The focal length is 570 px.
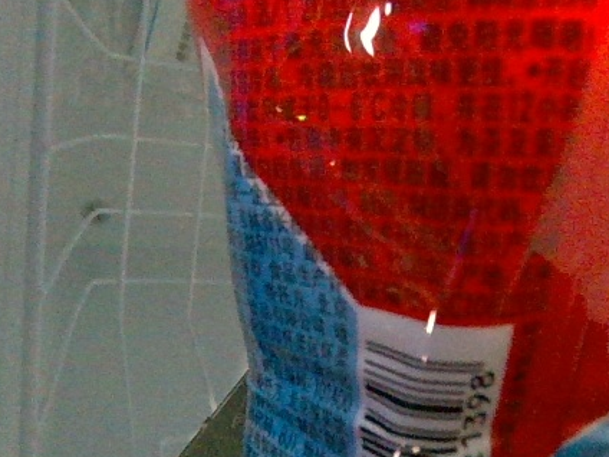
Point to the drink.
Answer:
(454, 191)

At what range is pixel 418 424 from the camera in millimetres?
61

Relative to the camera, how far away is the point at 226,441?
0.08 m

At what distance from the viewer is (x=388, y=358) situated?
6.3cm

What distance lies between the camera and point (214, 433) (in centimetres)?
7.7

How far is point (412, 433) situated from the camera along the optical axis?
0.06m

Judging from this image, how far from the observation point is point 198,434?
0.08 m
